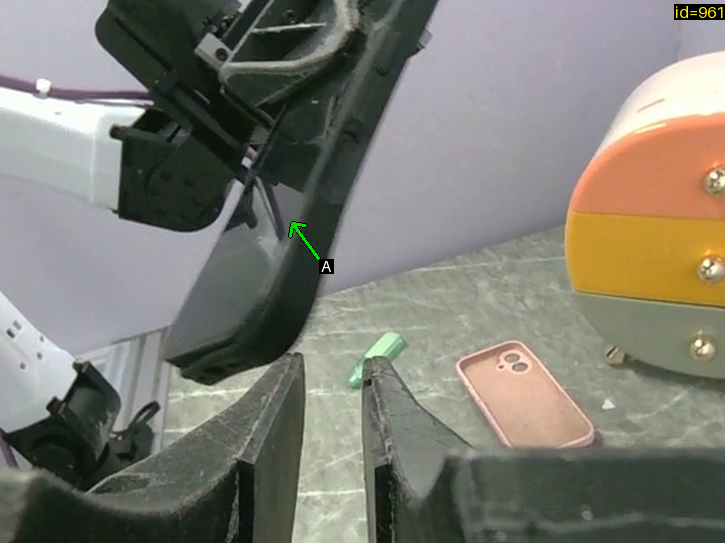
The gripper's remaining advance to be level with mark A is 1.2 inches.
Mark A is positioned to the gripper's left.
